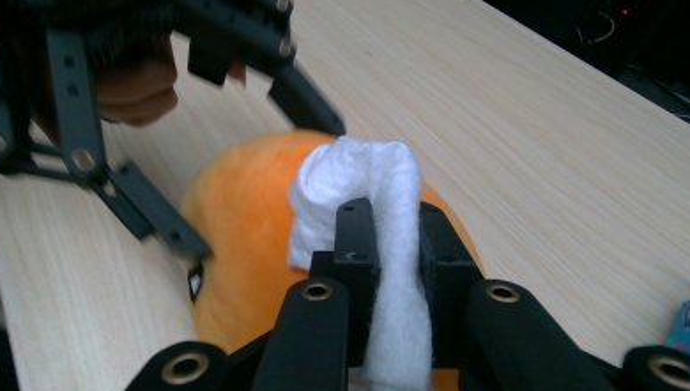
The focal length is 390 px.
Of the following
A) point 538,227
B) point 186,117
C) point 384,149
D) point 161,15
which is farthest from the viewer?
point 186,117

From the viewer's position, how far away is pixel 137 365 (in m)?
0.191

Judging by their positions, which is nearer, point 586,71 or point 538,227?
point 538,227

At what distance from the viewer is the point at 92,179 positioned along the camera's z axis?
4.95 inches

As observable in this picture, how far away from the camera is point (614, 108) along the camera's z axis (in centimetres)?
41.7

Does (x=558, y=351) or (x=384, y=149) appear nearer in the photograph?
(x=558, y=351)

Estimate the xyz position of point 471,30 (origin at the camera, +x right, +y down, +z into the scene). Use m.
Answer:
(0.162, -0.211, 0.493)

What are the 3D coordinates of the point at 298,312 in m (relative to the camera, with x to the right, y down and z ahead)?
(-0.008, 0.019, 0.062)

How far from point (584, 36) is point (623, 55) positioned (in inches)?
7.46

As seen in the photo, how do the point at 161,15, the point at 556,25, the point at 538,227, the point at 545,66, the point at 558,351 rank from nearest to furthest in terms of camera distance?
the point at 558,351 → the point at 161,15 → the point at 538,227 → the point at 545,66 → the point at 556,25

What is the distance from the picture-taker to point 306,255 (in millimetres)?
104

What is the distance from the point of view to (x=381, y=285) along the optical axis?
8.0 cm

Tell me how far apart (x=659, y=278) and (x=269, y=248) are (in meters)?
0.300

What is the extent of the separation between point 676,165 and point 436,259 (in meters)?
0.421

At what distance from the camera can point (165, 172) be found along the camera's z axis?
0.896 feet

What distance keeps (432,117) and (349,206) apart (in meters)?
0.284

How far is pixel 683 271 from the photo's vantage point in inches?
10.98

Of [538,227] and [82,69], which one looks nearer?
[82,69]

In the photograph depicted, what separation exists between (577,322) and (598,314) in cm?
1.9

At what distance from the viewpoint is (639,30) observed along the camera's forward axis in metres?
1.327

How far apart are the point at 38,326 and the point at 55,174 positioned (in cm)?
12.2

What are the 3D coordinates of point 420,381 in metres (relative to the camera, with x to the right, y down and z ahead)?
(0.014, 0.034, 0.069)

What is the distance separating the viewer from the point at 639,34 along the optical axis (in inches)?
52.07
